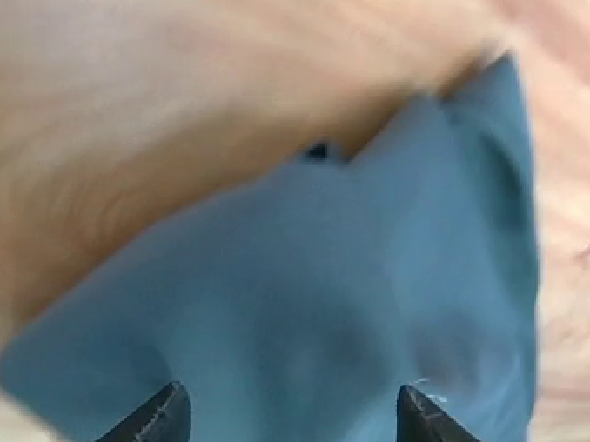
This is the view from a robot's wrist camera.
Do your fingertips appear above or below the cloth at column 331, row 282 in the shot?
below
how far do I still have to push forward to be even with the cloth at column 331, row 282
4.5 centimetres
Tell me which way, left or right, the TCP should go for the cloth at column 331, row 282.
right
